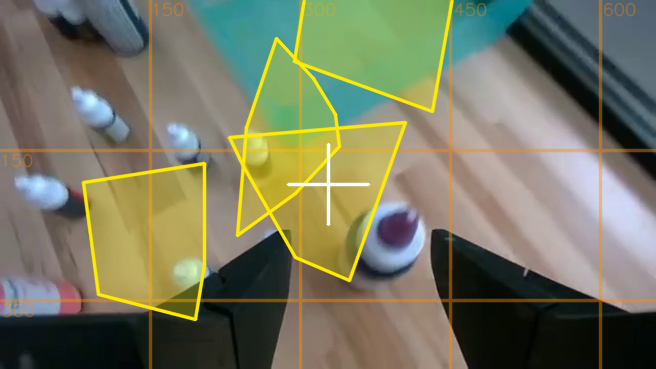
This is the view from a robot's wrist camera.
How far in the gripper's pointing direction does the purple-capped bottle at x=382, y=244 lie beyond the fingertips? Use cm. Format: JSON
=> {"answer_cm": 2.1}
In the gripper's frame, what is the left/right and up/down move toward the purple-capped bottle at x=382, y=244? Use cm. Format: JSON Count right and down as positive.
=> {"right_cm": 0.9, "down_cm": 1.3}
